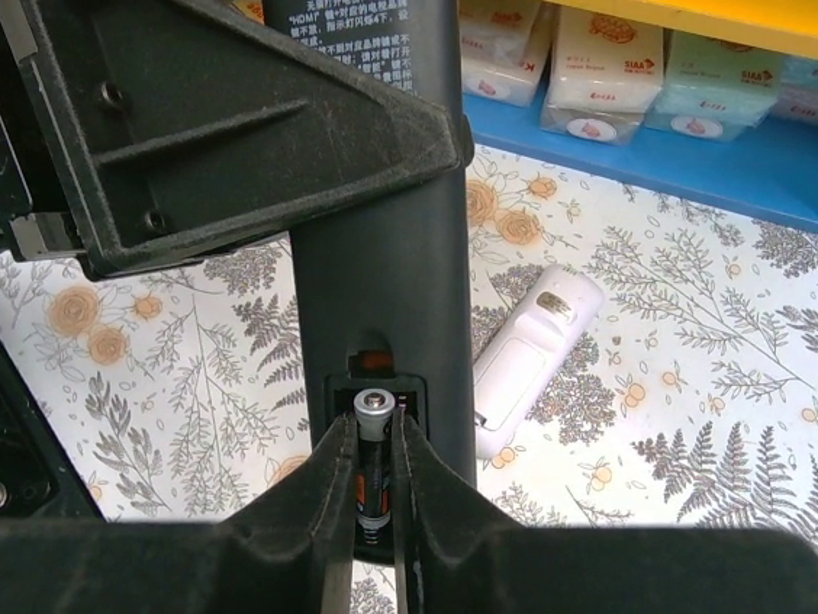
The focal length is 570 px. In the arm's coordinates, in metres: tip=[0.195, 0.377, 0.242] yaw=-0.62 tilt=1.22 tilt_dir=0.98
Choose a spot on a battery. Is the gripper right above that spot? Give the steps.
Battery: pixel (374, 405)
Where the gripper would land: (375, 428)
Error right in the image ~ 0.001 m
Error up in the image ~ 0.003 m
Image right, in the arm's axes = (cos(yaw), sin(yaw)) = (cos(-0.62), sin(-0.62)) = (0.814, -0.581)
Image up, in the arm's axes = (-sin(yaw), cos(yaw)) = (0.581, 0.814)
Move = error right * image right + error up * image up = 0.001 * (0.814, -0.581) + 0.003 * (0.581, 0.814) = (0.003, 0.002) m
Goal = tip + move = (0.195, 0.377) + (0.003, 0.002) = (0.198, 0.379) m
Distance to move = sqrt(0.003**2 + 0.002**2) = 0.004 m
Lined up (within 0.02 m)? 0.004 < 0.02, so yes
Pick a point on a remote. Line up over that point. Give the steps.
Remote: pixel (533, 344)
Where the gripper would land: (375, 428)
Error right in the image ~ 0.084 m
Error up in the image ~ 0.097 m
Image right, in the arm's axes = (cos(yaw), sin(yaw)) = (cos(-0.62), sin(-0.62)) = (0.814, -0.581)
Image up, in the arm's axes = (-sin(yaw), cos(yaw)) = (0.581, 0.814)
Move = error right * image right + error up * image up = 0.084 * (0.814, -0.581) + 0.097 * (0.581, 0.814) = (0.125, 0.030) m
Goal = tip + move = (0.195, 0.377) + (0.125, 0.030) = (0.320, 0.407) m
Distance to move = sqrt(0.125**2 + 0.030**2) = 0.129 m
Lined up before moving (within 0.02 m)? 0.129 >= 0.02, so no
